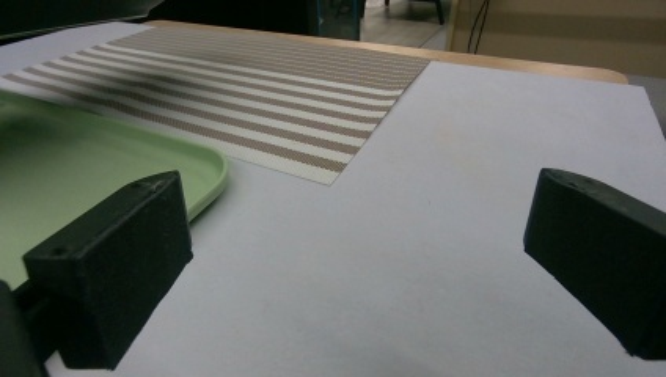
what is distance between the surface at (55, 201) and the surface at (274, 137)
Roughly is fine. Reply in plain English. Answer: That's roughly 6 inches.
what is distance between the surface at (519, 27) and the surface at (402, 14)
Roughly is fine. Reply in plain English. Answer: That's roughly 93 inches.
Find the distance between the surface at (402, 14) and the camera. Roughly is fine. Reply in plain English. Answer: Maybe 130 inches.
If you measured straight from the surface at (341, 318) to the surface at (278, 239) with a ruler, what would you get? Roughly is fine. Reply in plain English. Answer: Best guess: 2 inches.
